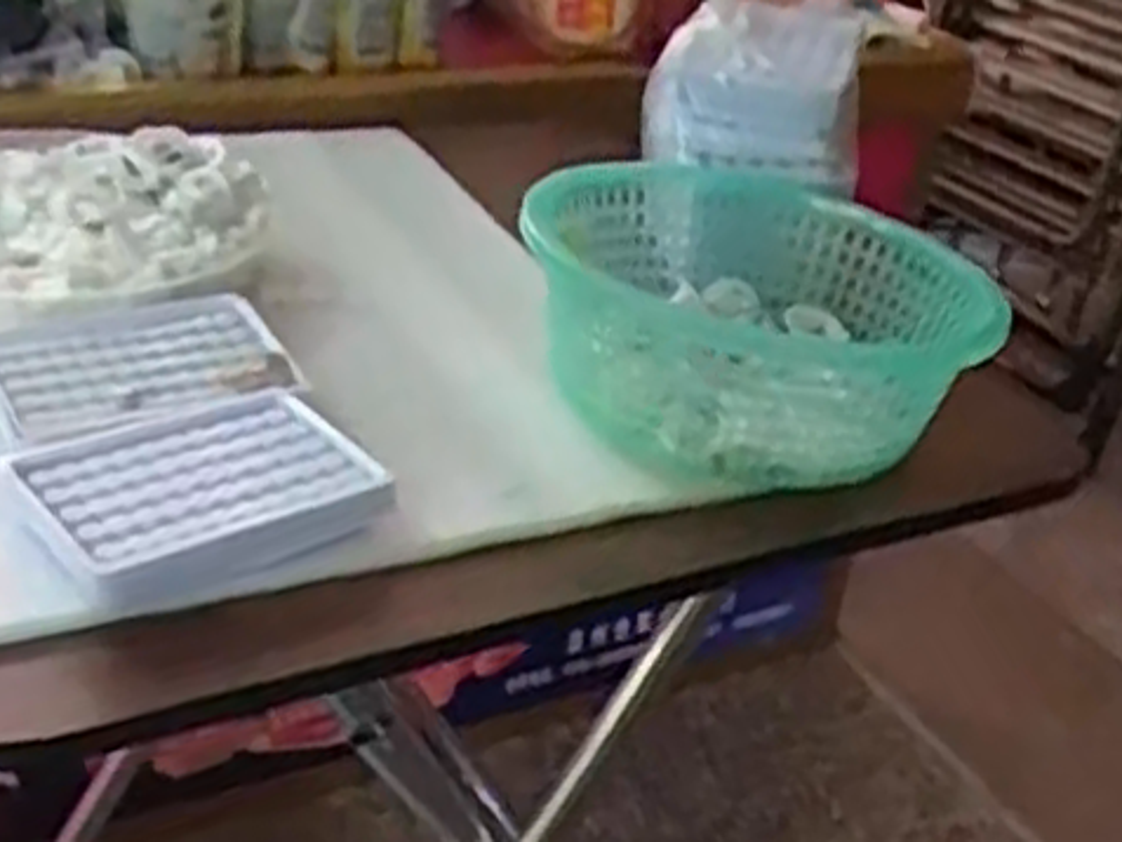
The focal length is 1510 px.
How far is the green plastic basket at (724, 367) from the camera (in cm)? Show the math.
Endpoints: (521, 236), (1010, 328)
True span ~ 25.7 cm
Span in the image = sqrt((1010 - 521)**2 + (328 - 236)**2) = 498 px
Depth = focal length * true span / span in the image = 1510 * 25.7 / 498 = 77.9 cm
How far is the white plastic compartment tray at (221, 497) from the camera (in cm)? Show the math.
Endpoints: (40, 541), (375, 458)
True span ~ 14.4 cm
Span in the image = sqrt((375 - 40)**2 + (541 - 458)**2) = 345 px
Depth = focal length * true span / span in the image = 1510 * 14.4 / 345 = 63.0 cm
